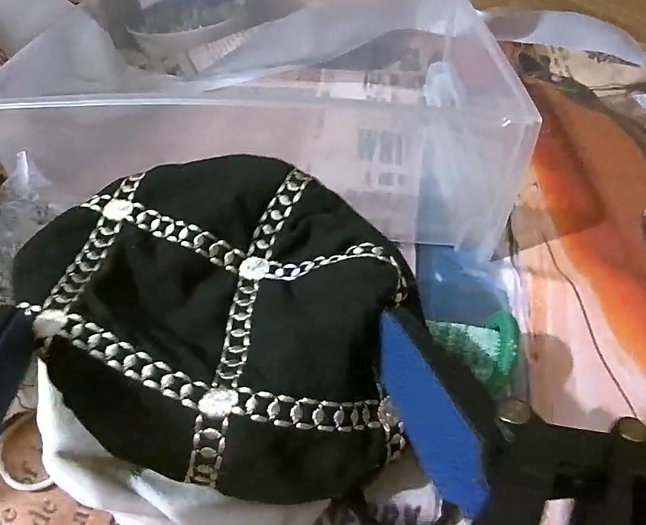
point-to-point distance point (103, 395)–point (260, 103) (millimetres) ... 114
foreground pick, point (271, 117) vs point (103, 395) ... point (103, 395)
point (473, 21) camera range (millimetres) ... 218
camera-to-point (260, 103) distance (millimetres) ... 162
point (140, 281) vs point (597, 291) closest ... point (140, 281)
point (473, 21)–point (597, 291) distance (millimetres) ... 147
